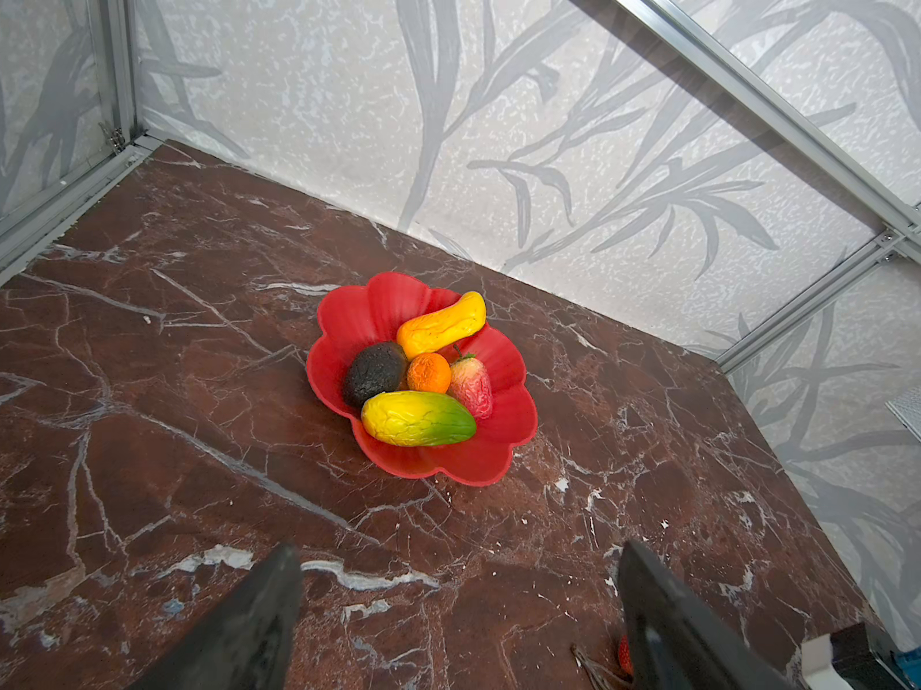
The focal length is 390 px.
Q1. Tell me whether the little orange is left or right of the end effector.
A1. For the little orange, it's left.

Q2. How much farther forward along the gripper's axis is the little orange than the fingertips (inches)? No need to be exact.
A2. About 12 inches.

